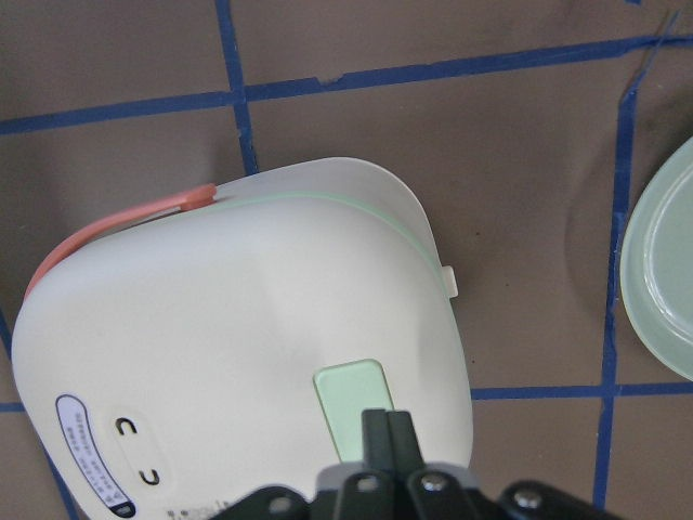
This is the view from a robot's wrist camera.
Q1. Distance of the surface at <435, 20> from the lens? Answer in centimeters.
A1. Somewhere near 30.2 centimeters.

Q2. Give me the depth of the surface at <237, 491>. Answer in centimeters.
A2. It's about 20.1 centimeters away.

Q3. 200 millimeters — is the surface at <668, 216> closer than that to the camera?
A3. no

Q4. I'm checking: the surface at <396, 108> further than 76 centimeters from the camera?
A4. no

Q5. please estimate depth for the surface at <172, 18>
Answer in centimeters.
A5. Roughly 31.9 centimeters from the viewpoint.

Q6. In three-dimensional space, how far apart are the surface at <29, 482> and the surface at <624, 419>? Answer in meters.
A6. Around 0.532 meters, point to point.

